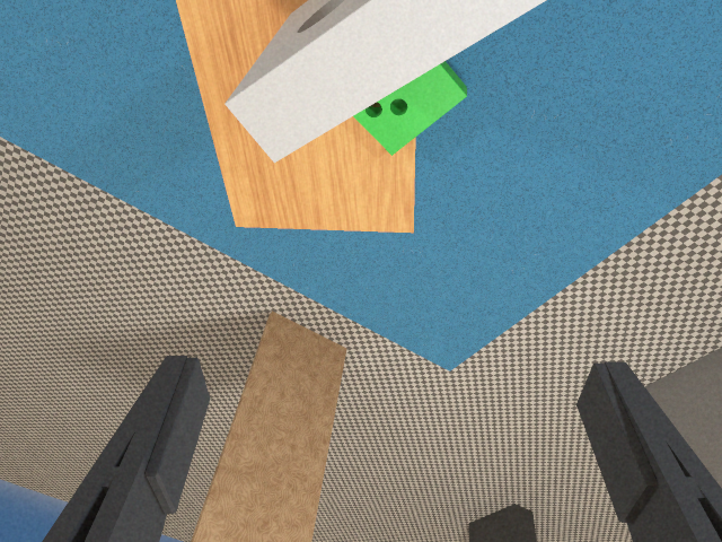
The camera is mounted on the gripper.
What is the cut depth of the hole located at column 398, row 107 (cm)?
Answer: Approximately 1.6 centimetres.
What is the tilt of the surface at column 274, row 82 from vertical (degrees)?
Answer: Approximately 90 degrees.
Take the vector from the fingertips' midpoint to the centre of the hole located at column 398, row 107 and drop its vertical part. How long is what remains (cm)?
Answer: Approximately 13.6 centimetres.
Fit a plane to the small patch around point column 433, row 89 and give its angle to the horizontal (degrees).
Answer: Approximately 0 degrees.
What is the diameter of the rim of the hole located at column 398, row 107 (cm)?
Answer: Approximately 1.8 centimetres.
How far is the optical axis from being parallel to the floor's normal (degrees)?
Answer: Approximately 43 degrees.
